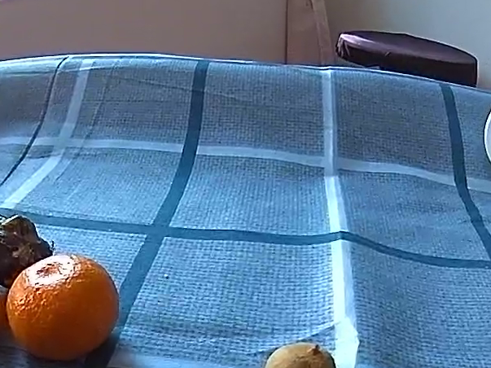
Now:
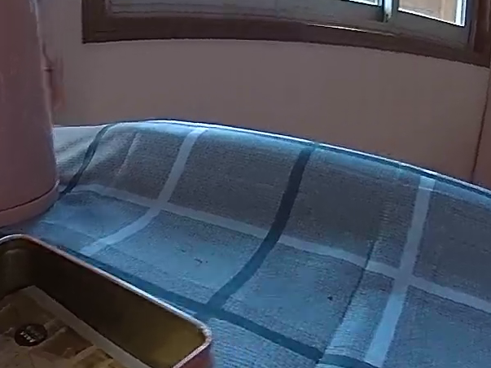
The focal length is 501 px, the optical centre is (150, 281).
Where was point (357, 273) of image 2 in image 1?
[23, 150]
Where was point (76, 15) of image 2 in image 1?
out of view
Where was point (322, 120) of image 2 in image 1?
[112, 52]
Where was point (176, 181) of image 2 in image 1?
out of view
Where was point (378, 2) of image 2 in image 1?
out of view
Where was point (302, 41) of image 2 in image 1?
out of view
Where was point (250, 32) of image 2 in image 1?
out of view
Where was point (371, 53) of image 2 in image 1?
out of view
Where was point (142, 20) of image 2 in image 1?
out of view
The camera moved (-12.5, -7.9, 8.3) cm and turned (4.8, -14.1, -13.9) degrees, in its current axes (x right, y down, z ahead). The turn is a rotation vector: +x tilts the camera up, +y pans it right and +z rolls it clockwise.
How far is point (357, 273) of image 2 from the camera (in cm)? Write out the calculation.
In image 1: (23, 150)
Lens distortion: too large to triangulate
Depth ≈ 32.8 cm
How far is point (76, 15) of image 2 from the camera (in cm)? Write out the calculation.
In image 1: out of view, so can't triangulate
Depth ≈ 102.8 cm
